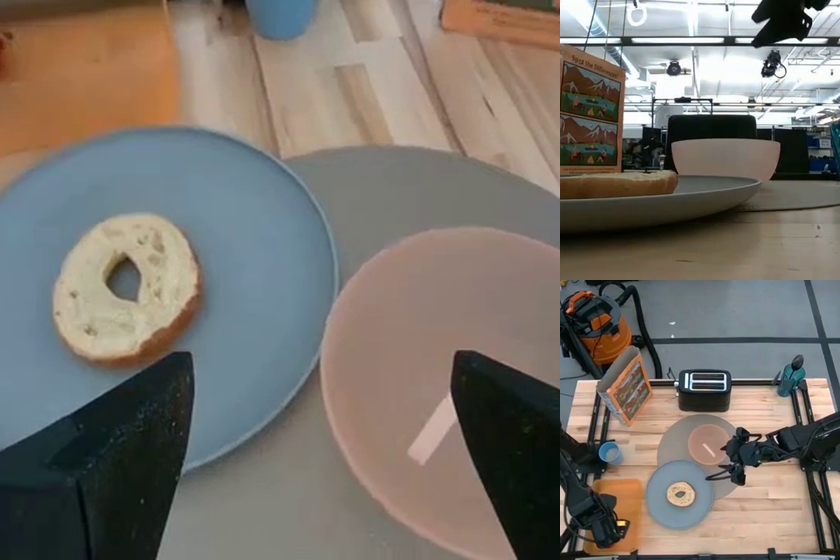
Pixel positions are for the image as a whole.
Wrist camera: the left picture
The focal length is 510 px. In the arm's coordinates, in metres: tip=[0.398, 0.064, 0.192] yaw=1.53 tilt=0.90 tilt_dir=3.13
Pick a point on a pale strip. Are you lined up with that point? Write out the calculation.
Pale strip: pixel (430, 431)
Spot straight below the gripper: (315, 501)
Offset right in the picture ≈ 0.069 m
Offset up in the picture ≈ 0.038 m
Picture right, in the arm's axes = (cos(yaw), sin(yaw)) = (cos(1.53), sin(1.53)) = (0.041, 0.999)
Picture up, in the arm's axes = (-sin(yaw), cos(yaw)) = (-0.999, 0.041)
Move = offset right · picture right + offset up · picture up = 0.069 · (0.041, 0.999) + 0.038 · (-0.999, 0.041) = (-0.035, 0.070) m
Target = tip + move = (0.398, 0.064) + (-0.035, 0.070) = (0.363, 0.134) m
Distance to move = √((-0.035)² + 0.070²) = 0.078 m
Lined up (within 0.02 m)? 0.078 ≥ 0.02, so no
